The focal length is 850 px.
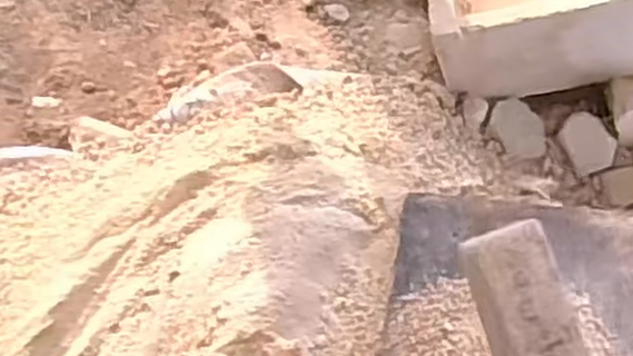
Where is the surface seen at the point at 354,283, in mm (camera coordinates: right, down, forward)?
(30, 80, 667)

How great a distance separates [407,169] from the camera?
0.718m

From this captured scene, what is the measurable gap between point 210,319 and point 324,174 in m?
0.149

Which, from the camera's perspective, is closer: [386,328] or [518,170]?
[386,328]

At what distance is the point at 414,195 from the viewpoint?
68.6 cm

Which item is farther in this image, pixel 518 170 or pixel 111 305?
pixel 518 170

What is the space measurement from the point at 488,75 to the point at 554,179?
0.109 meters

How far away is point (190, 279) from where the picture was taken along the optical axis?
66.4 centimetres

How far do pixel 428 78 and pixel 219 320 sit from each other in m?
0.302

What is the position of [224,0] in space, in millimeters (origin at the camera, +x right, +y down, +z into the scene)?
(-92, -179, 856)

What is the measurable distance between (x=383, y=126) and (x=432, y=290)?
163mm

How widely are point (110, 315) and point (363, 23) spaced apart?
36.1 centimetres

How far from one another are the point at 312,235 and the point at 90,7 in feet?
1.232

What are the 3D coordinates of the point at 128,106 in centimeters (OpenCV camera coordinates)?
(-17.6, -6.9, 82.3)

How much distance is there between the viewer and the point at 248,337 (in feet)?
2.053

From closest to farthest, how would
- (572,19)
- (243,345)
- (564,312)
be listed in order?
(564,312), (243,345), (572,19)

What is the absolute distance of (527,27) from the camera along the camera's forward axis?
694 mm

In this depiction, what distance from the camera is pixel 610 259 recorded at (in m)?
0.643

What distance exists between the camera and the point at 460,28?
2.351 feet

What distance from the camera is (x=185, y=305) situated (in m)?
0.649

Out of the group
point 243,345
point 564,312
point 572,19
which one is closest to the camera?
point 564,312

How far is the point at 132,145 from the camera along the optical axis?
0.764 meters

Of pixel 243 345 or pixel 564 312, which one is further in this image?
pixel 243 345
